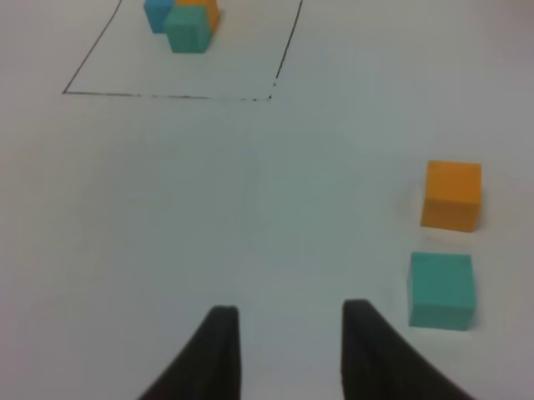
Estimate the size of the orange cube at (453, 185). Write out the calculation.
Actual size ~ 5.4 cm
Edge pixels: (449, 229), (456, 161)
Size in pixels = sqrt((456 - 449)**2 + (229 - 161)**2) = 68 px
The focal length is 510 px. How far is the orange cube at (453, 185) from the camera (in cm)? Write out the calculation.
Depth = focal length * actual size / size in pixels = 510 * 5.4 / 68 = 40.5 cm
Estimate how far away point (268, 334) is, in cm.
37.3
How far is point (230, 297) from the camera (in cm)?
39.5
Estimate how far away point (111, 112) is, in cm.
55.2
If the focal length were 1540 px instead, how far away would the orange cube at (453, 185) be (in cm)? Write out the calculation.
Depth = focal length * actual size / size in pixels = 1540 * 5.4 / 68 = 122.3 cm
